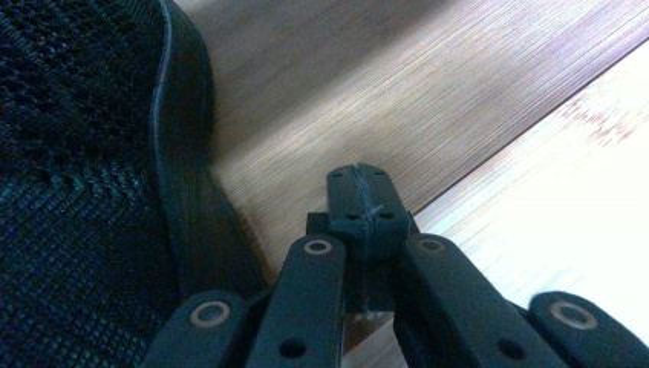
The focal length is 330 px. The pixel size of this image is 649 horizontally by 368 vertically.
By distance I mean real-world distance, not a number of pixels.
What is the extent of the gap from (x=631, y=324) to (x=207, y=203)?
124mm

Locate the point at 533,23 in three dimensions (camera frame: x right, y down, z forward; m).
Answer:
(0.081, -0.063, 0.128)

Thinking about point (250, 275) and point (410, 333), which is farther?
point (250, 275)

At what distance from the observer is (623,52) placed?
0.12 m

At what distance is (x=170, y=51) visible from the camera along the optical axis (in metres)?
0.12

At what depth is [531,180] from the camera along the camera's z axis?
10.7 centimetres

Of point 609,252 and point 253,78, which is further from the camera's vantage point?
point 253,78

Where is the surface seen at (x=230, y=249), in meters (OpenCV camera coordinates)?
(-0.028, 0.019, 0.098)

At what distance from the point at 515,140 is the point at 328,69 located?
0.255ft

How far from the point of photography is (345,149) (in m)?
0.13

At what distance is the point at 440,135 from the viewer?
120 mm

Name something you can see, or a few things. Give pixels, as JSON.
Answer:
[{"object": "black mesh shoe", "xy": [69, 190]}]

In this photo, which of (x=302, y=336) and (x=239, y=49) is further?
(x=239, y=49)

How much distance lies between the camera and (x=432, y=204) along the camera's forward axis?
0.11 meters

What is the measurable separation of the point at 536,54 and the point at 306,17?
99 millimetres

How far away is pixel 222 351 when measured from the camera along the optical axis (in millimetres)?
48

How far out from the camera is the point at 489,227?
0.10 meters

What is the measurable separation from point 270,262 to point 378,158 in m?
0.05
